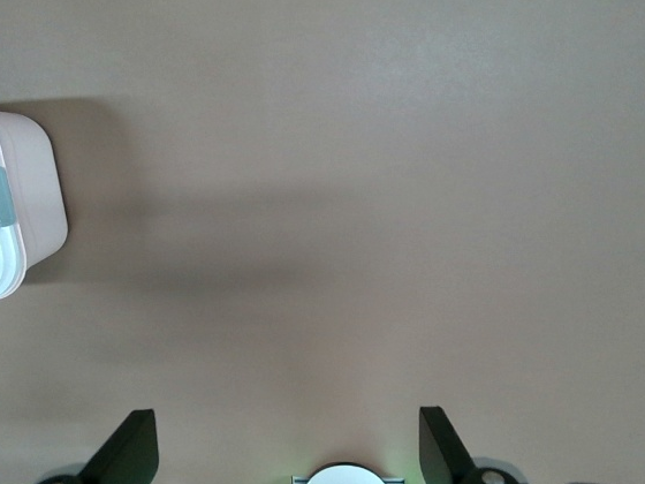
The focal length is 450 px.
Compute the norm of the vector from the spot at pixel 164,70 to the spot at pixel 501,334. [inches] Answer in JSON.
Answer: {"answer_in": 23.2}
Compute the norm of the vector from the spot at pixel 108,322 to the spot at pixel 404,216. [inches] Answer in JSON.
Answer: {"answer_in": 18.6}
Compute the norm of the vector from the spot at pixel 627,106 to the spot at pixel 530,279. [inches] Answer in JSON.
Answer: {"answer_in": 9.7}
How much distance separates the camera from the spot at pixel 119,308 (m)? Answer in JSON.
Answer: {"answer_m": 0.670}
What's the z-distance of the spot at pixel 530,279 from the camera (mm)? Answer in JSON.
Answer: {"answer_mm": 622}
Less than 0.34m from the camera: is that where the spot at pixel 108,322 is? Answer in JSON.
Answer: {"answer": false}
